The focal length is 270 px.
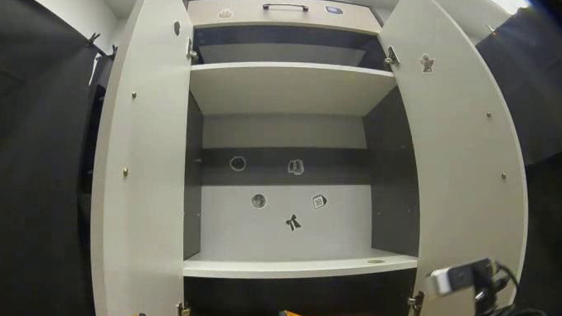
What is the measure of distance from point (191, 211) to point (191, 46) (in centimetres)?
47.6

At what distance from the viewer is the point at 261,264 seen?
1.567 ft

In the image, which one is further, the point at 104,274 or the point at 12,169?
the point at 12,169

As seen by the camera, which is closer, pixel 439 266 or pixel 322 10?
pixel 439 266

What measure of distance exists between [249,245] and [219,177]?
0.244 meters

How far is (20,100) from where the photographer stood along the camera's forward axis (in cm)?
59.5

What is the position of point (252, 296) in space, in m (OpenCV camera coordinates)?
(-0.063, 0.426, 0.631)

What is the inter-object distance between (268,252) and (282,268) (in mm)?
293

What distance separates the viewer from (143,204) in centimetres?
28.2

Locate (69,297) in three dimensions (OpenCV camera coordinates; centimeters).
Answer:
(-76.7, 56.6, 61.3)

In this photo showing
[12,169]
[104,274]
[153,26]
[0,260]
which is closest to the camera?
[104,274]

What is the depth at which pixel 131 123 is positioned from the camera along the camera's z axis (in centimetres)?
26.3

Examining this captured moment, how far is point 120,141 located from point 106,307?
187 mm

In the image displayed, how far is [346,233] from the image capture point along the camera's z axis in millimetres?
777

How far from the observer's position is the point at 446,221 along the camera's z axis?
1.316 ft

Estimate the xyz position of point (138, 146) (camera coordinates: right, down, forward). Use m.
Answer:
(-0.165, -0.021, 0.280)

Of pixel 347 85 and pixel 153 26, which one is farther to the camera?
pixel 347 85

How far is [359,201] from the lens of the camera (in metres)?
0.808

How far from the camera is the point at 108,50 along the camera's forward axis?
4.101 ft

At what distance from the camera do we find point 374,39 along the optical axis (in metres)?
0.686

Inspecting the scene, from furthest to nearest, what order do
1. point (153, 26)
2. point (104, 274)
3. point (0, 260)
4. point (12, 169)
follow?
point (12, 169), point (0, 260), point (153, 26), point (104, 274)

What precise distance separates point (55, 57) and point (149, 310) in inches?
48.80

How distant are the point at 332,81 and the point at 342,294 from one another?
0.663 m
